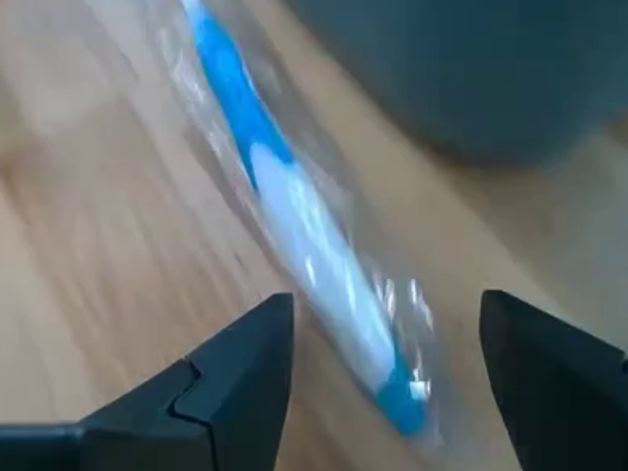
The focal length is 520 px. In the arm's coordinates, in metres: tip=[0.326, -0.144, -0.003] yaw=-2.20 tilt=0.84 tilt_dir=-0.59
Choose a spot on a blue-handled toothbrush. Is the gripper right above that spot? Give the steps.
Blue-handled toothbrush: pixel (289, 221)
Spot straight below the gripper: (396, 313)
Gap right in the image ≈ -0.024 m
Gap up in the image ≈ 0.019 m
Image right, in the arm's axes = (cos(yaw), sin(yaw)) = (cos(-2.20), sin(-2.20)) = (-0.589, -0.808)
Image up, in the arm's axes = (-sin(yaw), cos(yaw)) = (0.808, -0.589)
Move = gap right · image right + gap up · image up = -0.024 · (-0.589, -0.808) + 0.019 · (0.808, -0.589) = (0.029, 0.008) m
Goal = tip + move = (0.326, -0.144) + (0.029, 0.008) = (0.355, -0.136) m
Length of the move = √(0.029² + 0.008²) = 0.030 m
Lined up (within 0.02 m)? 0.030 ≥ 0.02, so no
